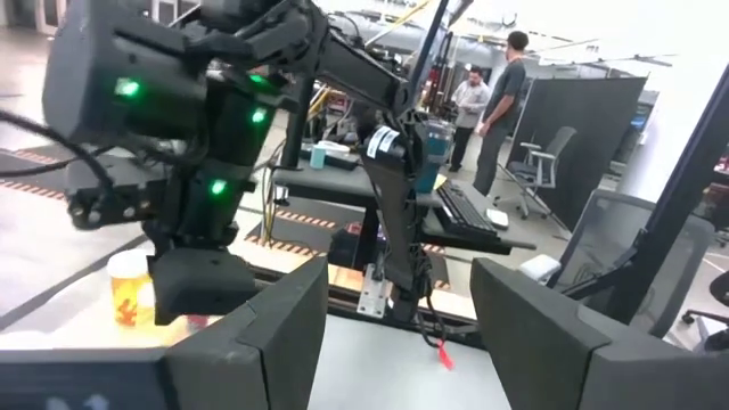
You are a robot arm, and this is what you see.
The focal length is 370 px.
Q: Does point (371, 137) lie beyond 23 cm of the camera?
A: yep
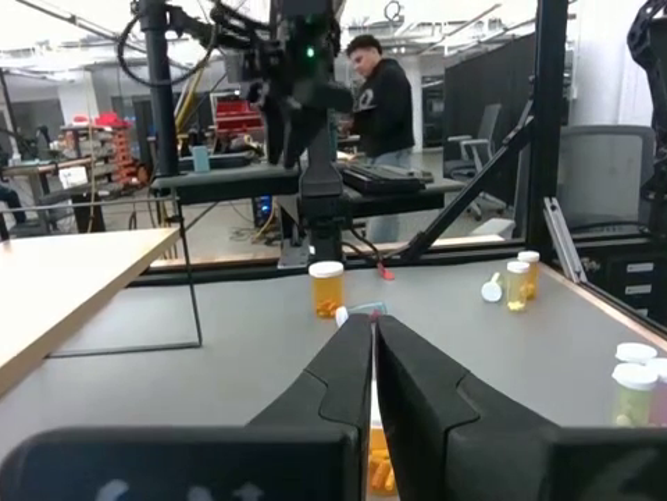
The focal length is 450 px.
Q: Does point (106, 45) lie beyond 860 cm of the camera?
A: nope
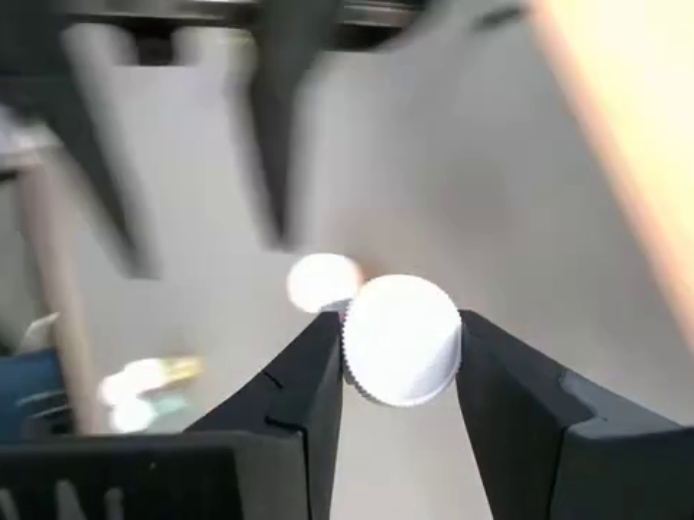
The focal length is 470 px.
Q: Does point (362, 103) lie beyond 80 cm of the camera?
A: nope
